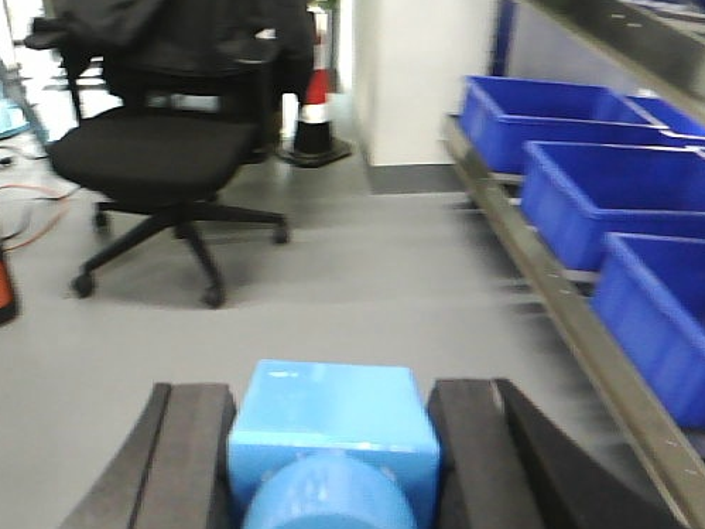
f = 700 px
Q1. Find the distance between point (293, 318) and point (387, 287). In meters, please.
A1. They're about 0.309m apart.

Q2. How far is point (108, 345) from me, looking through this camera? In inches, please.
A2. The depth is 70.5in.

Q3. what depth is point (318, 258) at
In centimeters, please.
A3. Point (318, 258) sits about 216.1cm away.

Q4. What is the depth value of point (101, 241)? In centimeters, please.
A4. I'd estimate 220.2cm.

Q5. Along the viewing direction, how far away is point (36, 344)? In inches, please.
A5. I'd estimate 70.3in.

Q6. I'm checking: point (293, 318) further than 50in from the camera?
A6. Yep

